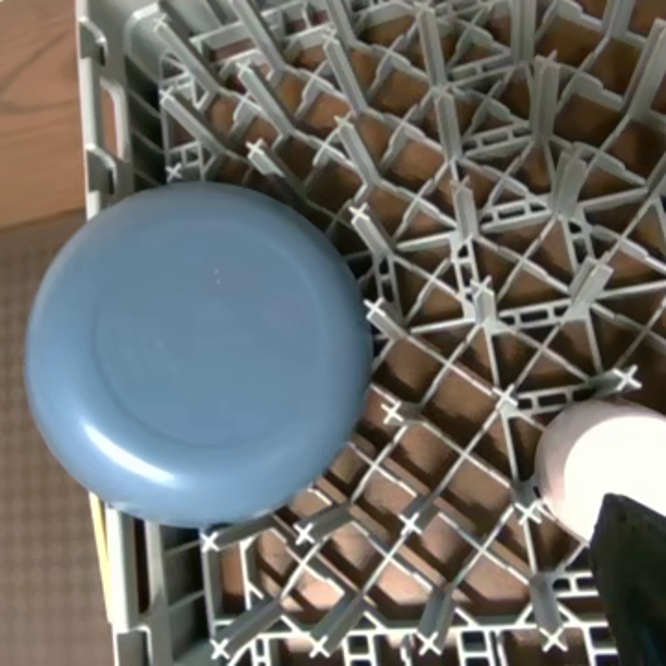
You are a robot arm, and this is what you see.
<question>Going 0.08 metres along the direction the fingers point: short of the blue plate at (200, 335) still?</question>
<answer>Yes.</answer>
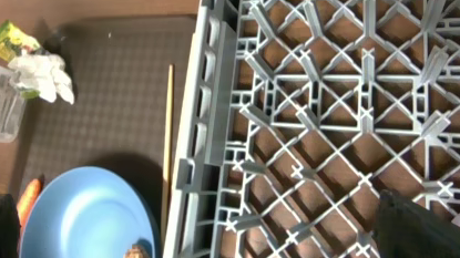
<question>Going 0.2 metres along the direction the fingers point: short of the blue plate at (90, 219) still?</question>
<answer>Yes.</answer>
